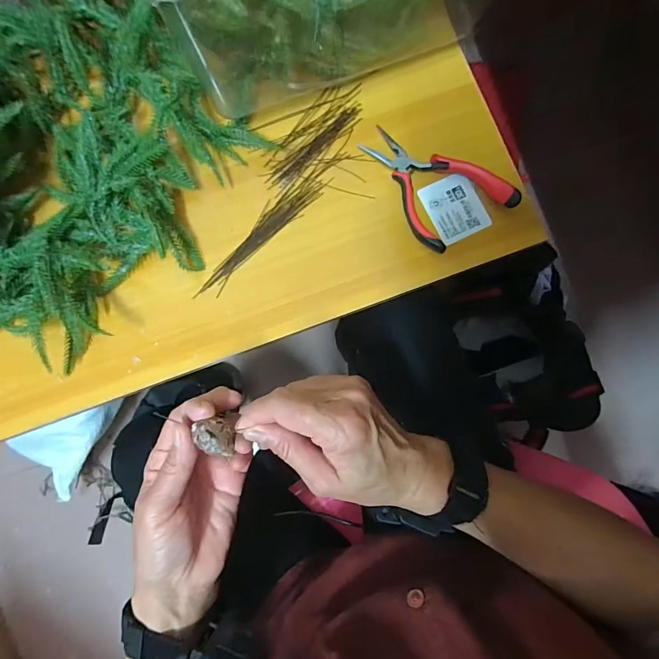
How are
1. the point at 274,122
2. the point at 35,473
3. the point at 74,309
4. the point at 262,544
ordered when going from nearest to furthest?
1. the point at 74,309
2. the point at 274,122
3. the point at 262,544
4. the point at 35,473

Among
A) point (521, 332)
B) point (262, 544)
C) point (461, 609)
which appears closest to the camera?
point (461, 609)

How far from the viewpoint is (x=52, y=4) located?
0.335 meters

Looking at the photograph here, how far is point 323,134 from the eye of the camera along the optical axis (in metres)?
0.355

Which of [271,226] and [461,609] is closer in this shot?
[461,609]

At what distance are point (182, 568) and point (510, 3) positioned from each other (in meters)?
1.313

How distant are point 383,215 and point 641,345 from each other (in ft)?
3.022

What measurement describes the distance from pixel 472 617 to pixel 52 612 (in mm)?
1020

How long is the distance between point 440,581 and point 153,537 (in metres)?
0.214

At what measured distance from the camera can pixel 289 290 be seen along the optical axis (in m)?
0.347

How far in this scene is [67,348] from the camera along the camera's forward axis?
0.324m

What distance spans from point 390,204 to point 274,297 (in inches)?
5.38

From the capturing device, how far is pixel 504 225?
34.1cm

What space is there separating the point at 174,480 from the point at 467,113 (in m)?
0.396

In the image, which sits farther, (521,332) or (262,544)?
(521,332)

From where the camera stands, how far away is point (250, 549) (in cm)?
42.1

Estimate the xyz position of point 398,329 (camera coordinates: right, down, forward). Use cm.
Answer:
(6.8, 0.0, 36.7)

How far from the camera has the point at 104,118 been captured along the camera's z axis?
327mm

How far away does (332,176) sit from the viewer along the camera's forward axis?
35.1 cm

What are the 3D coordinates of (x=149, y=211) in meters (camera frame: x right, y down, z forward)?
(-0.152, -0.100, 0.315)

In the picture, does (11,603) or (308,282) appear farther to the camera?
(11,603)

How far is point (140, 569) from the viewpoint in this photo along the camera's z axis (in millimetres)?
238

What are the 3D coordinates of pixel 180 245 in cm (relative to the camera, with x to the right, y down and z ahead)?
(-13.5, -7.6, 33.7)
